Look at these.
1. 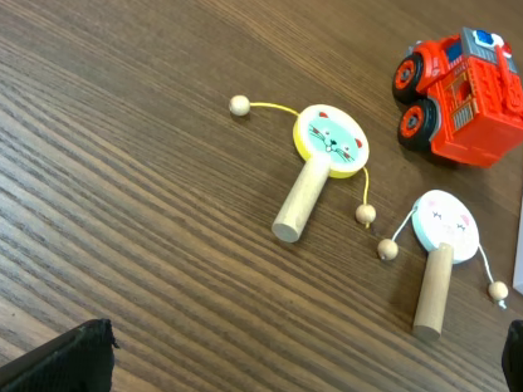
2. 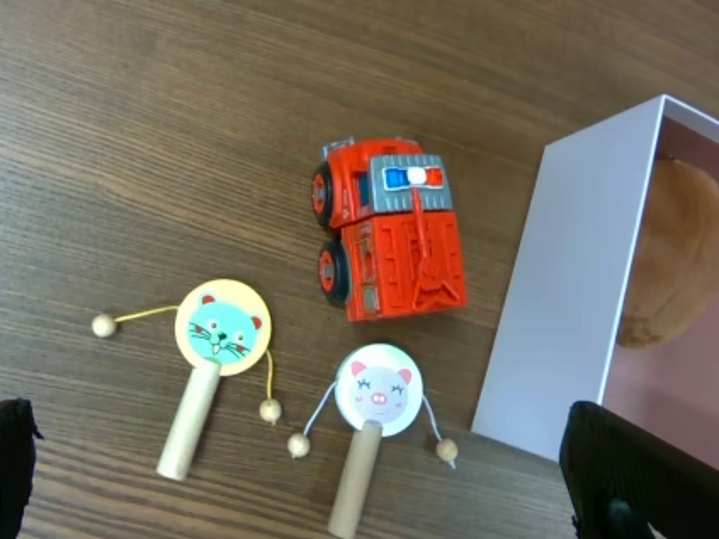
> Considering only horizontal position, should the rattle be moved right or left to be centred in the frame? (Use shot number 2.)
right
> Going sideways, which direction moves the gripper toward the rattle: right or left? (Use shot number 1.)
right
